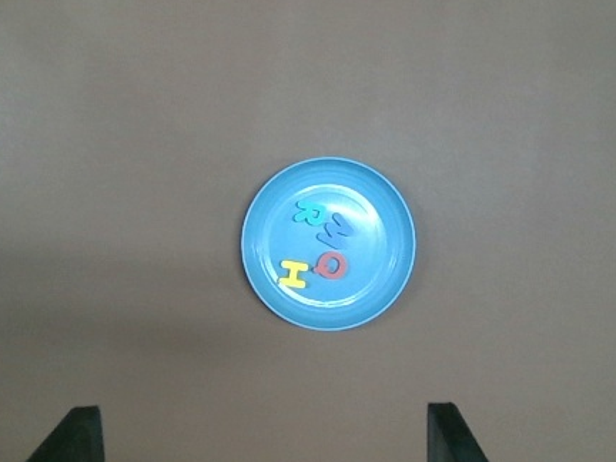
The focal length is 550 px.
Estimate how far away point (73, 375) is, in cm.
64.8
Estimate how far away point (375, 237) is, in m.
0.65
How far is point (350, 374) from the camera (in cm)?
65.1
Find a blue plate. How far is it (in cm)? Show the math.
Position in the image: (330, 237)
Edge pixels: (241, 244), (414, 244)
Apparent span = 414 − 241 = 173 px
Real span ≈ 19.7 cm
Depth = focal length × real span ÷ apparent span = 550 × 19.7 ÷ 173 = 62.6 cm
